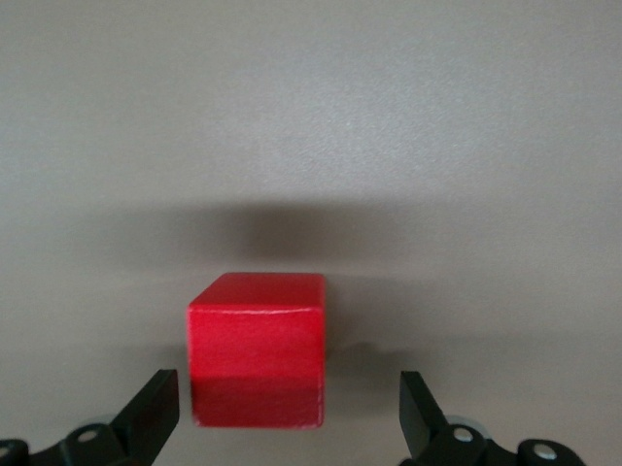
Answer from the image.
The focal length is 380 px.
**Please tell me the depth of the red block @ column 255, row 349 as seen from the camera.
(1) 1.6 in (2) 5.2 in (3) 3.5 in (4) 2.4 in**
(2) 5.2 in

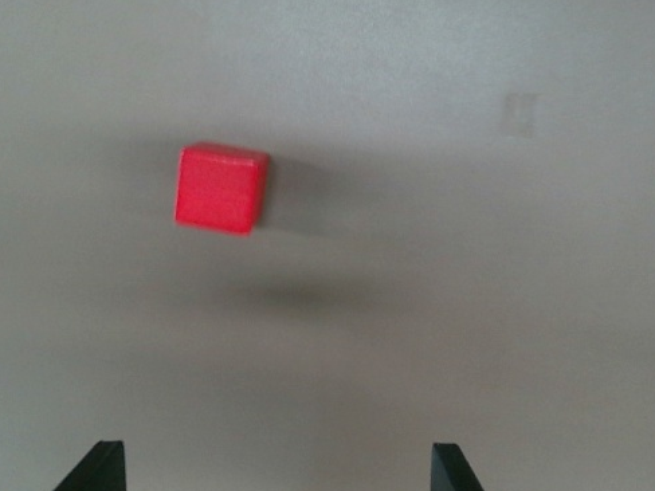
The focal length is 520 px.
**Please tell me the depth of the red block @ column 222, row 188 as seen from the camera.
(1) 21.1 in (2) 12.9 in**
(2) 12.9 in

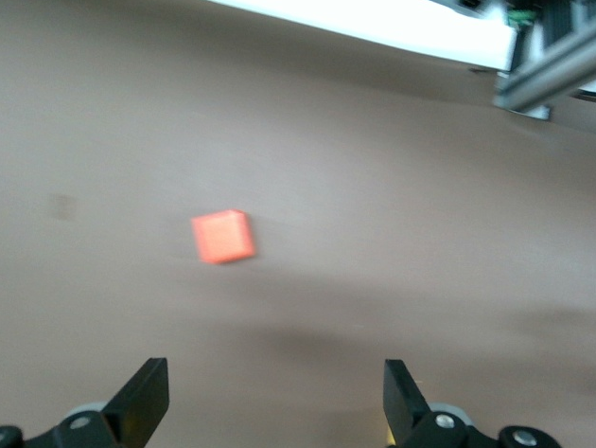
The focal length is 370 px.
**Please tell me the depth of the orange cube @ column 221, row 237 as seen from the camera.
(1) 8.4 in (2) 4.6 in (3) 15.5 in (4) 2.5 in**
(3) 15.5 in

